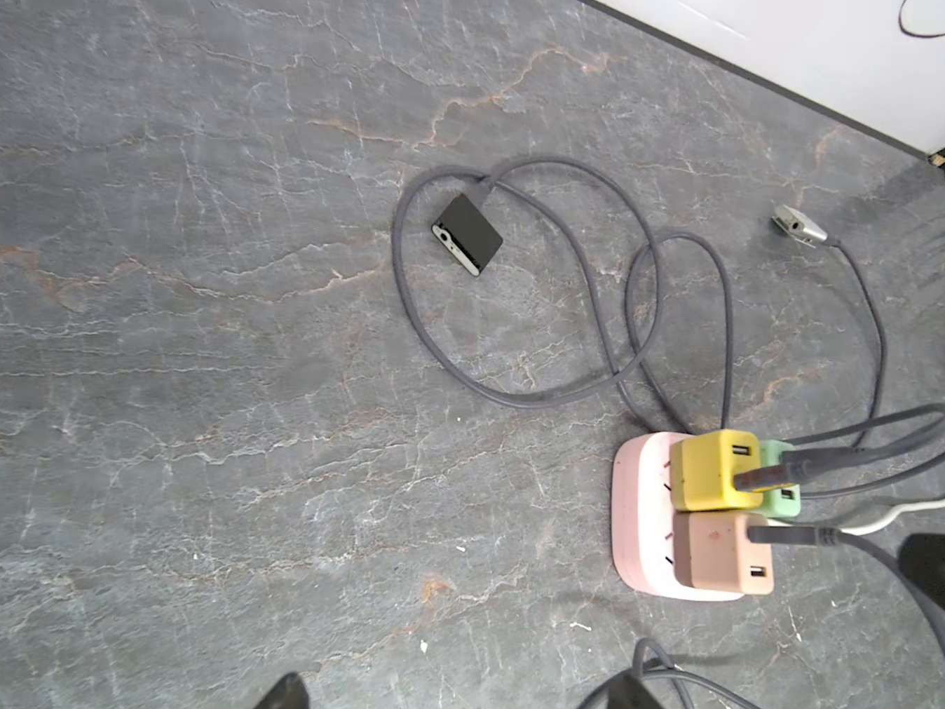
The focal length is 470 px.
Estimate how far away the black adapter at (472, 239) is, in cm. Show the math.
Real size ≈ 4.0 cm
Edge pixels: (444, 210), (491, 258)
Apparent size = √((491 − 444)² + (258 − 210)²) = 67 px
Depth = focal length × real size ÷ apparent size = 470 × 4.0 ÷ 67 = 28.1 cm
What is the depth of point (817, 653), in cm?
36.0
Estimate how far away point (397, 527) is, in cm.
26.3
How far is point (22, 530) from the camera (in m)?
0.20
